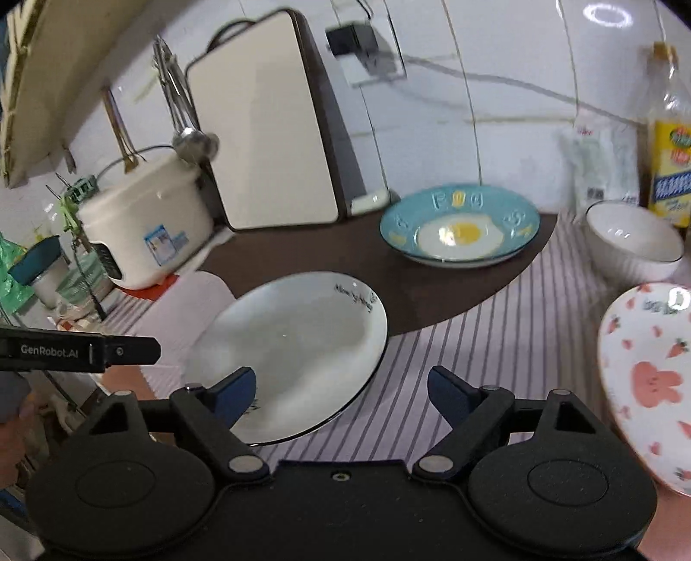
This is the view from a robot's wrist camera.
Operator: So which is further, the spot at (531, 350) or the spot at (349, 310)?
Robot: spot at (349, 310)
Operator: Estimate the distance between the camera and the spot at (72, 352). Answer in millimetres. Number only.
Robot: 137
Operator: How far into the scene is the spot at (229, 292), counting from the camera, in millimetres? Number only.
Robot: 448
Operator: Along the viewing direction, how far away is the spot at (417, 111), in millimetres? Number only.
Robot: 388
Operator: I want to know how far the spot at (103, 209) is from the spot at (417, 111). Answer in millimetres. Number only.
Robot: 531
